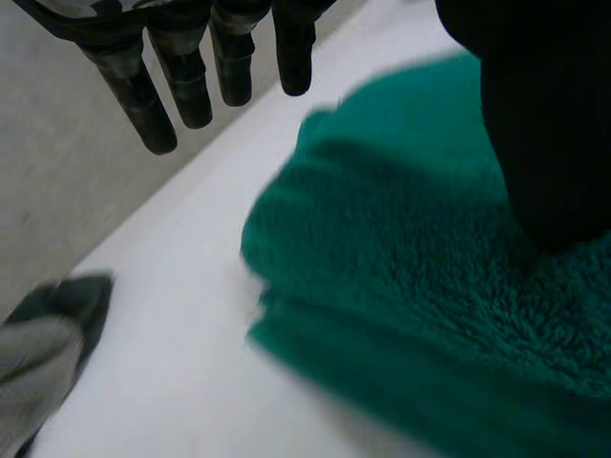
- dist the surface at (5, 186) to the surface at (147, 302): 15.2 inches
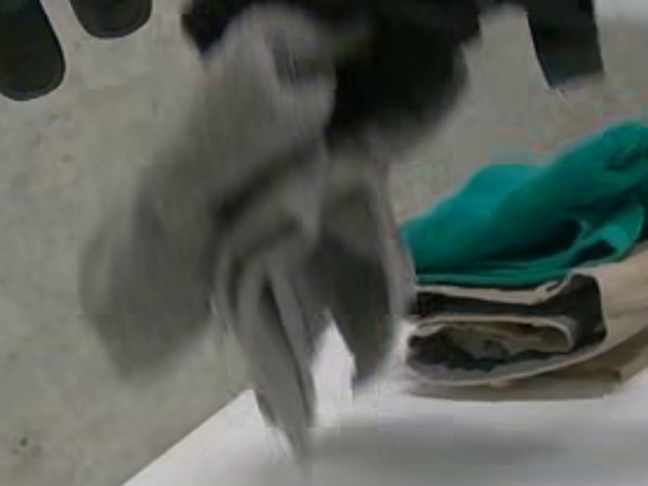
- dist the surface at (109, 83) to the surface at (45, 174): 4.2 inches
